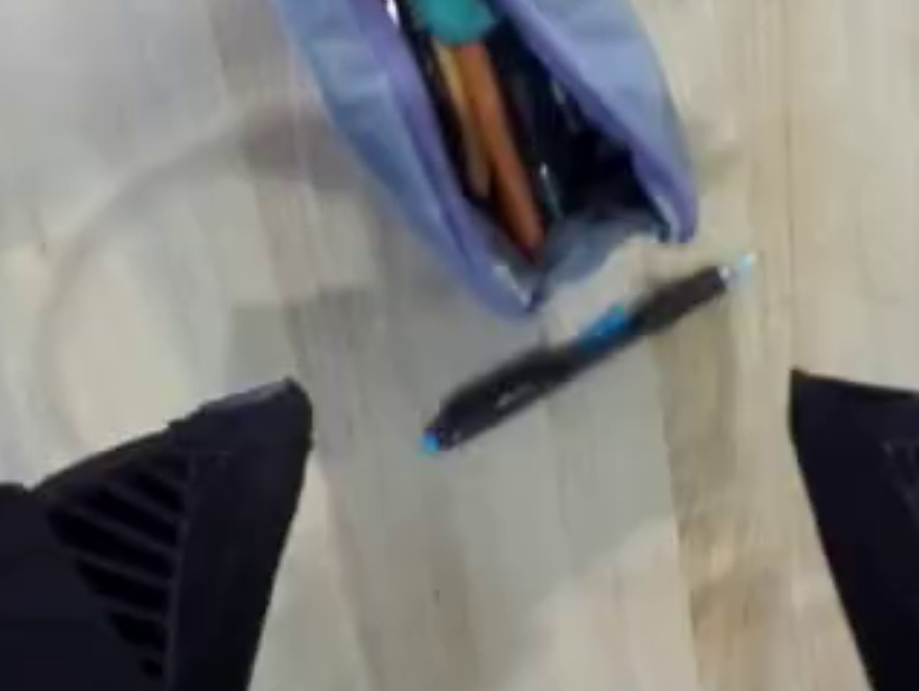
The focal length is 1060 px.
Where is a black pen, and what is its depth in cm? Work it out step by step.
Pixel: (547, 365)
Opposite edges: (422, 439), (746, 255)
Size in the image = √((746 − 422)² + (439 − 255)²) = 373 px
Real size ≈ 14.5 cm
Depth = focal length × real size ÷ size in the image = 1060 × 14.5 ÷ 373 = 41.2 cm
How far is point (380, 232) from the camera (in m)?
0.39
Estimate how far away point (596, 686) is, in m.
0.45
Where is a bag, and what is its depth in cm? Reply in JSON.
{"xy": [458, 15], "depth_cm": 33.7}
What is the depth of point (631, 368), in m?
0.42
